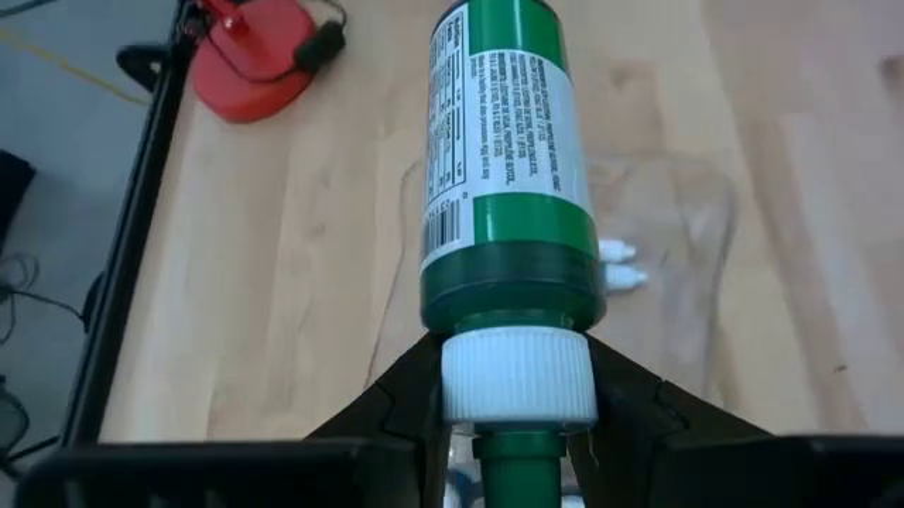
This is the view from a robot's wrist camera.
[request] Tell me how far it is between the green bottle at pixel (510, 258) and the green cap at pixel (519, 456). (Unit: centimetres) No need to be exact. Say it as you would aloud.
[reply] three centimetres
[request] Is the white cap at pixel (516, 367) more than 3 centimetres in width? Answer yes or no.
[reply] no
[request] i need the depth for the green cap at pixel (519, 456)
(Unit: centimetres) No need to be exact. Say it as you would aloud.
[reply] seven centimetres
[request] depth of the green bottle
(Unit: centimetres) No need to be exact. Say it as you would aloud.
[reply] eight centimetres
